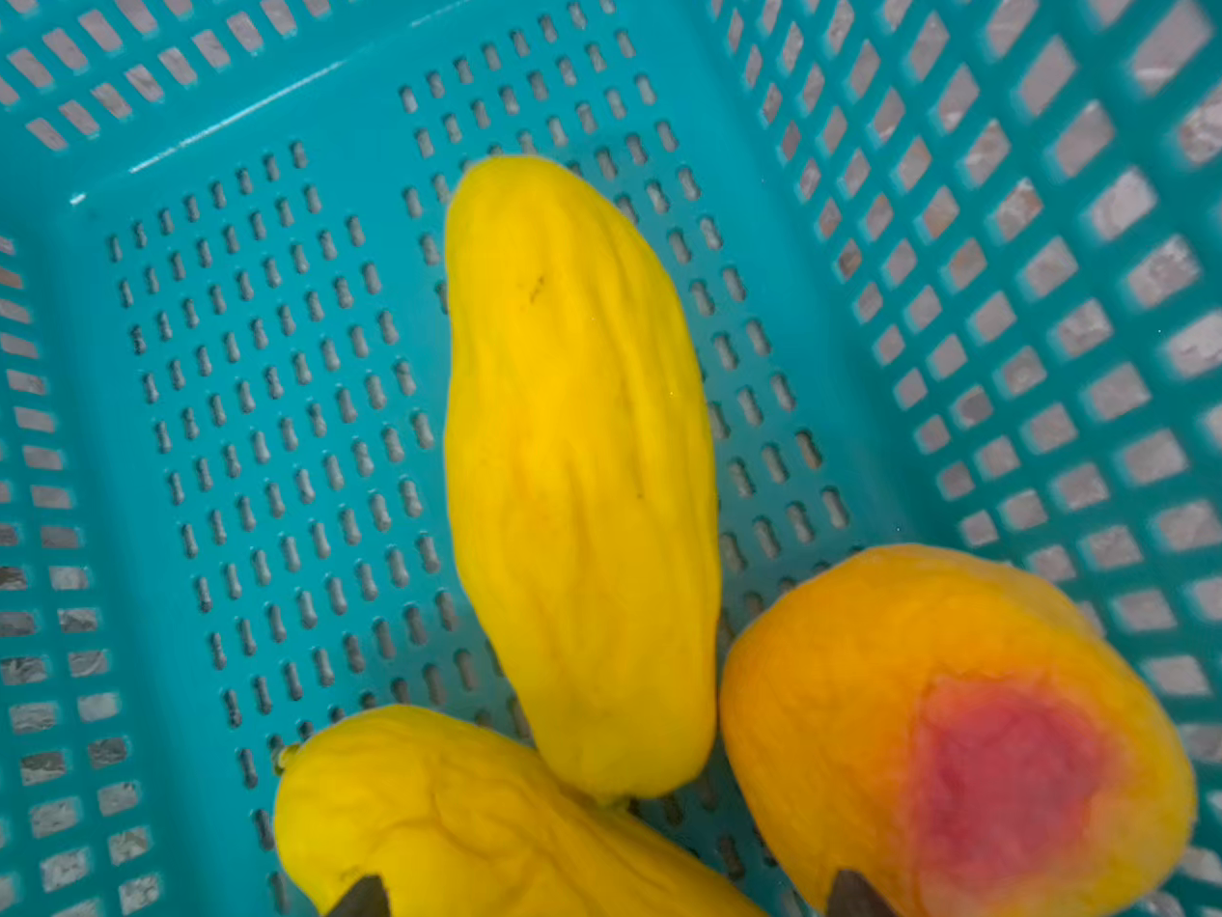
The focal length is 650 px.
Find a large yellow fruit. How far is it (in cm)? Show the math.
Position in the image: (574, 435)
Opposite edges: (447, 486), (713, 467)
Apparent size = sqrt((713 - 447)**2 + (486 - 467)**2) = 267 px
True size ~ 5.6 cm
Depth = focal length * true size / apparent size = 650 * 5.6 / 267 = 13.6 cm
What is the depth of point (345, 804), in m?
0.129
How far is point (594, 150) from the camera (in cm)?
19.2
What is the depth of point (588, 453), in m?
0.124
